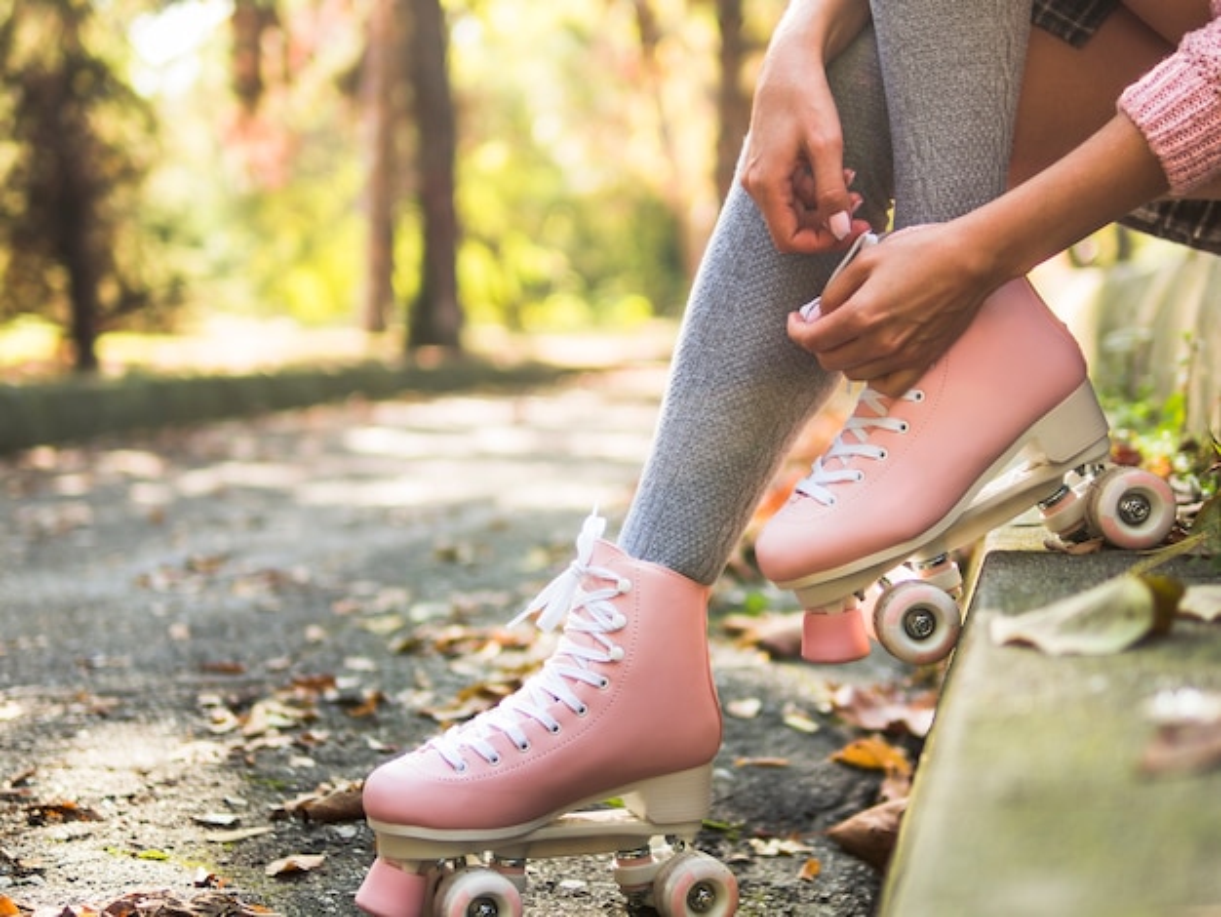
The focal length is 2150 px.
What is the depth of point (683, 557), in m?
1.594
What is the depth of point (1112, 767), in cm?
116.2
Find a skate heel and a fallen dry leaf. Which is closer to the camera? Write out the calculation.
Skate heel: at (671, 797), depth ≈ 158.0 cm
Fallen dry leaf: at (1097, 617), depth ≈ 129.3 cm
Comparison: 129.3 < 158.0
Closer: fallen dry leaf
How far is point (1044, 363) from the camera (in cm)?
158.7
